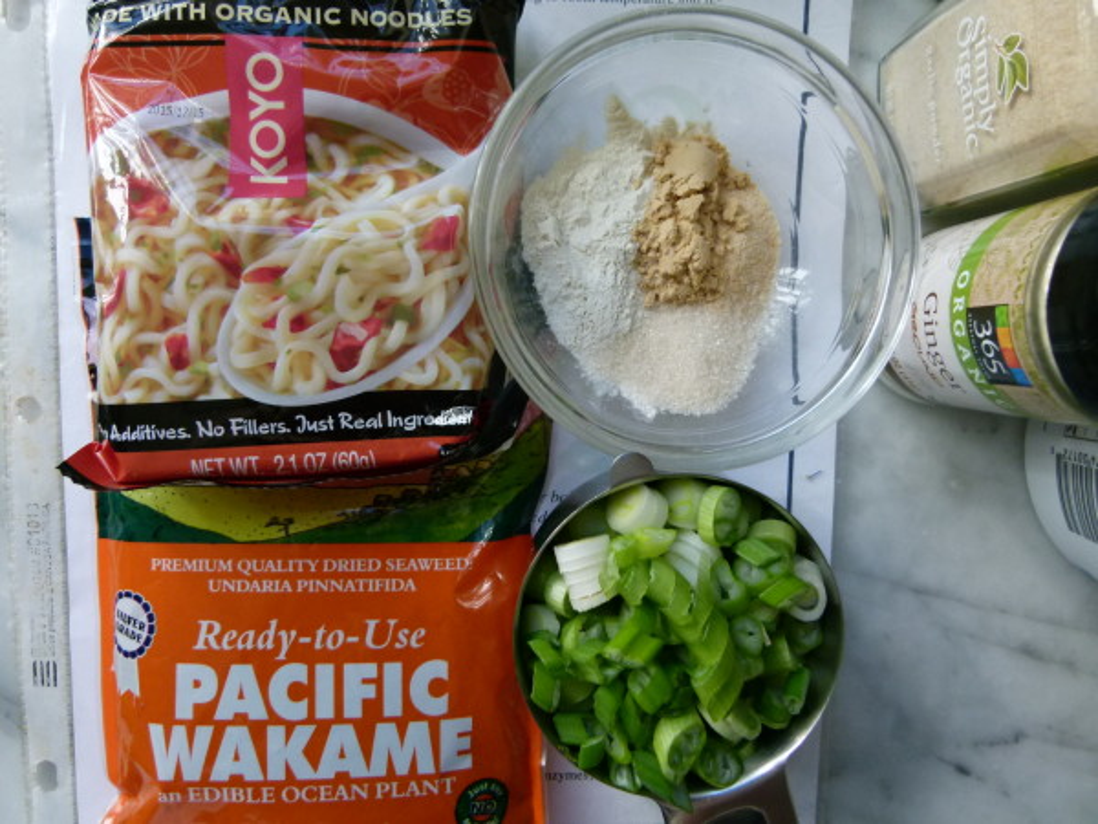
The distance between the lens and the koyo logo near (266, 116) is 28.2 centimeters.
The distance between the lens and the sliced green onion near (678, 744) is 27.8 centimeters.
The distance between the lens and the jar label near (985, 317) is 27.7 centimeters.
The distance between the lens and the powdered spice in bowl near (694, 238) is 28.7 centimeters.
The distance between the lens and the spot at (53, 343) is 32.7 centimeters.
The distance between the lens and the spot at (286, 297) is 28.2 centimeters.
